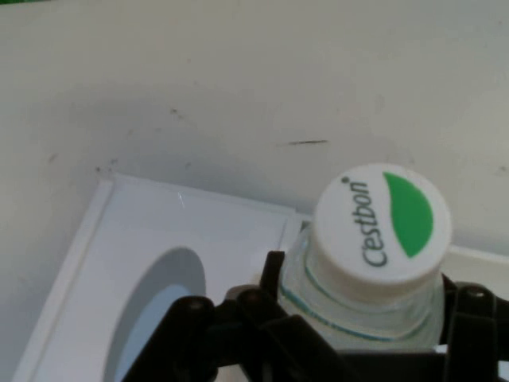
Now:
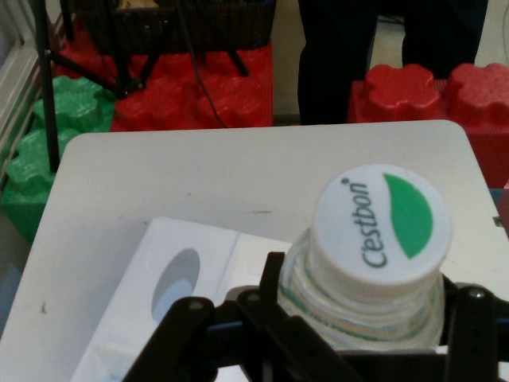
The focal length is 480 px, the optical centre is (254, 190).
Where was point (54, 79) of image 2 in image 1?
out of view
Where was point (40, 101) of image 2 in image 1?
out of view
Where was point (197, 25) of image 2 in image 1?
out of view
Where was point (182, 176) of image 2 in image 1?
[161, 78]
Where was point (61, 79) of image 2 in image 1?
out of view
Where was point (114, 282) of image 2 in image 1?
[43, 289]
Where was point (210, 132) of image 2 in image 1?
out of view
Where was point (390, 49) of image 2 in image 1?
out of view
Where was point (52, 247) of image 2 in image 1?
out of view
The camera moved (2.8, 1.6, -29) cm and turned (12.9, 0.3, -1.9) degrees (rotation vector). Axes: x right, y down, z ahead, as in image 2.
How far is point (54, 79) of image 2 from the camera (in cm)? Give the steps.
Match in image 1: out of view, so can't triangulate
Depth ≈ 93.4 cm
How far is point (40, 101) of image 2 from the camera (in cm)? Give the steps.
Match in image 1: out of view, so can't triangulate
Depth ≈ 89.0 cm
